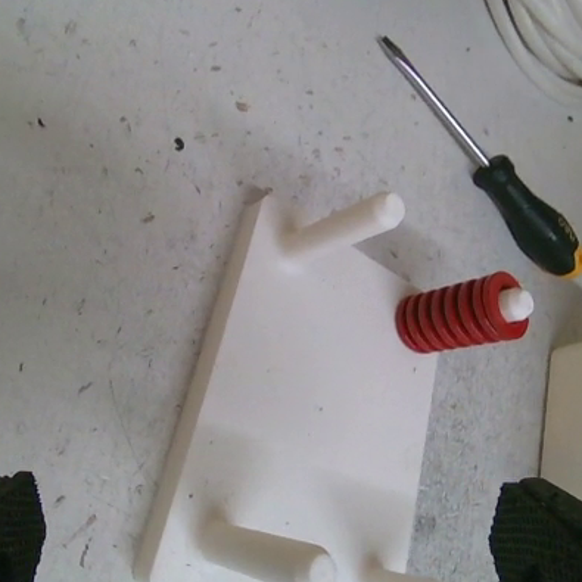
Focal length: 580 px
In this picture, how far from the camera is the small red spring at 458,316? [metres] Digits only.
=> 0.249
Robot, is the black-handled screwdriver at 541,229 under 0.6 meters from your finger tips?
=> Yes
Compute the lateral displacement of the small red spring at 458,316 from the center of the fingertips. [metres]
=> right 0.079
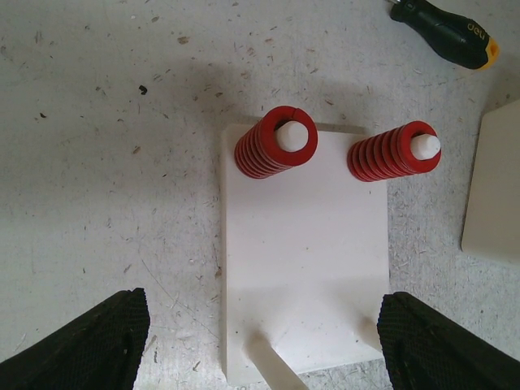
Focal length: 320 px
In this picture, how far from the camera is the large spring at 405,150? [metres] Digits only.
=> 0.174
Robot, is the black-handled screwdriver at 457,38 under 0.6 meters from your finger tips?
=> Yes
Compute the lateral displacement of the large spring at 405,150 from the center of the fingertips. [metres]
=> right 0.075
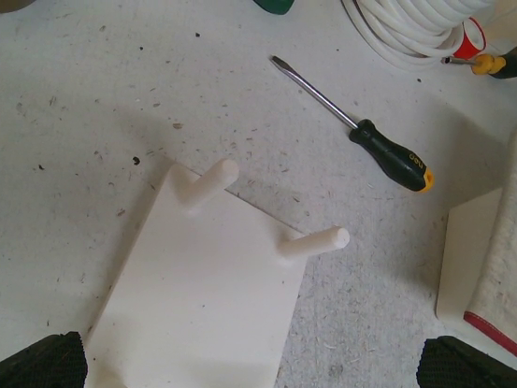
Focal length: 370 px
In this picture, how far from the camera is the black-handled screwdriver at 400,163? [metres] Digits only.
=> 0.345
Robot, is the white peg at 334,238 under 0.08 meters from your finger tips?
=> No
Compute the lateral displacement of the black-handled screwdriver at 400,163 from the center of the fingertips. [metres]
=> right 0.136
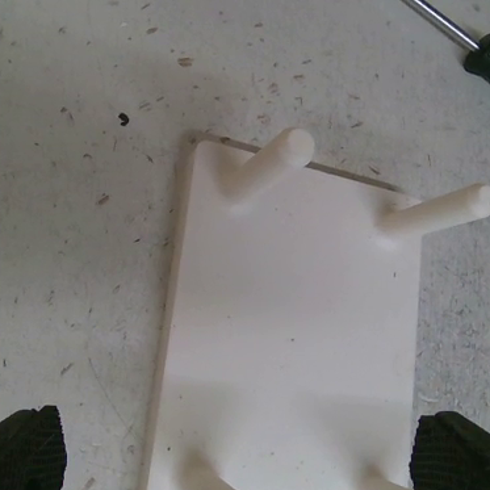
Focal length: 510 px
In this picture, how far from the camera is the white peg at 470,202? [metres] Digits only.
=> 0.192
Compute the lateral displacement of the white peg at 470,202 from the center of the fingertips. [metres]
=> right 0.085
